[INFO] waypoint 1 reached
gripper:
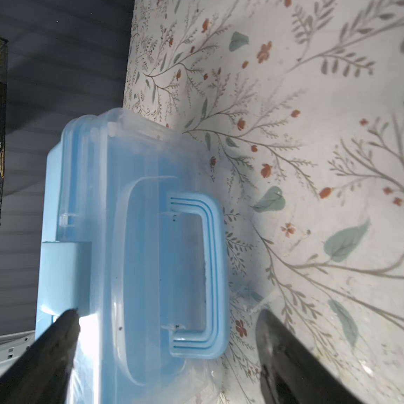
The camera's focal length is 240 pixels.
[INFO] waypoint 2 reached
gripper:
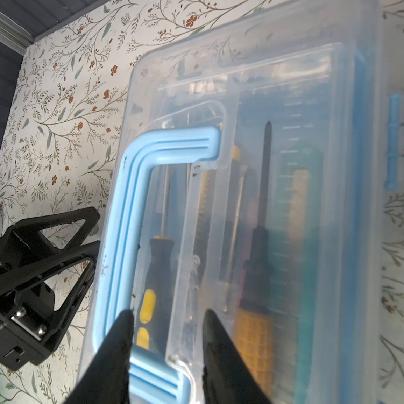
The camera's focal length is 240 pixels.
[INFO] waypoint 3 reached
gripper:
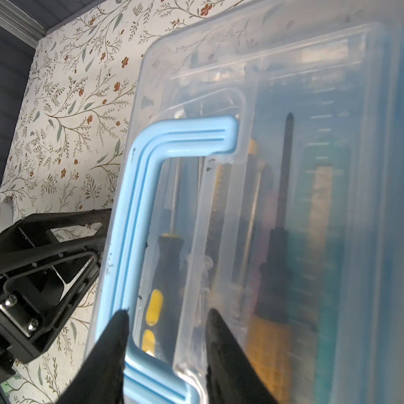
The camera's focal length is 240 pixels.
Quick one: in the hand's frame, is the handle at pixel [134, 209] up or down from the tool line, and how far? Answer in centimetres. up by 2.8cm
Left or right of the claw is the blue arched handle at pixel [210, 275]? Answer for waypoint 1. right
